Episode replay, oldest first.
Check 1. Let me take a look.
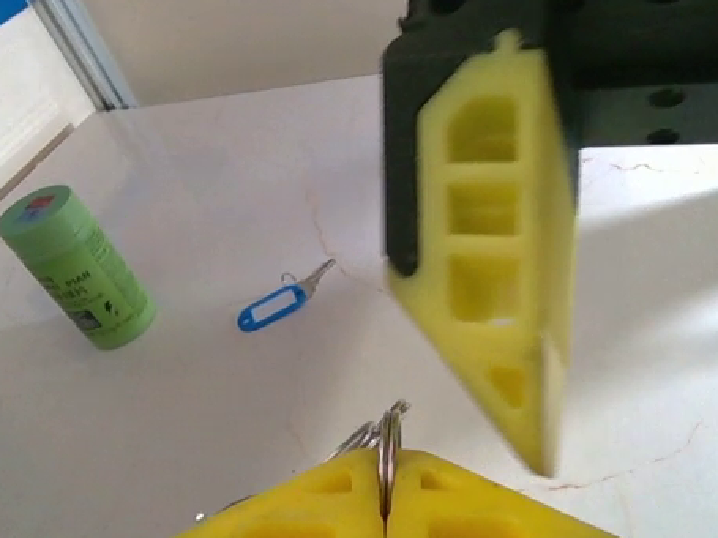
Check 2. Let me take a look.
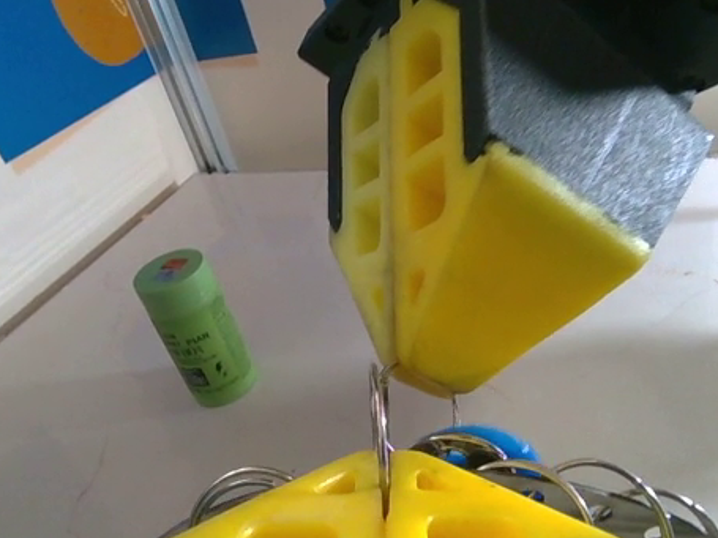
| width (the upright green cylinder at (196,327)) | 4.8 centimetres |
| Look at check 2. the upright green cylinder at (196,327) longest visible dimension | 11.6 centimetres |
